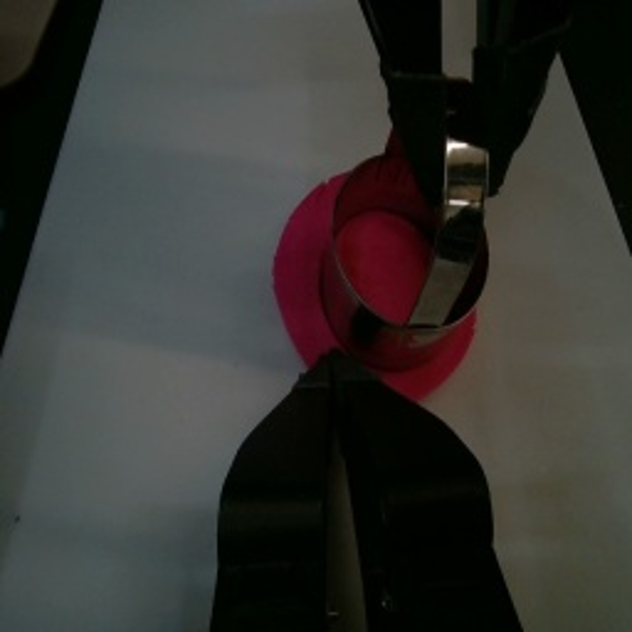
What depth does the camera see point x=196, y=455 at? Somewhere near 14.0 cm.
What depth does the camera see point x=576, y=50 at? Somewhere near 21.4 cm.
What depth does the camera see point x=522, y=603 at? Somewhere near 12.9 cm.
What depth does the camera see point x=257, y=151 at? Somewhere near 18.4 cm.
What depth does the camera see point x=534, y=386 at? Somewhere near 15.4 cm.
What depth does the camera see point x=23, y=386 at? Somewhere near 14.6 cm.
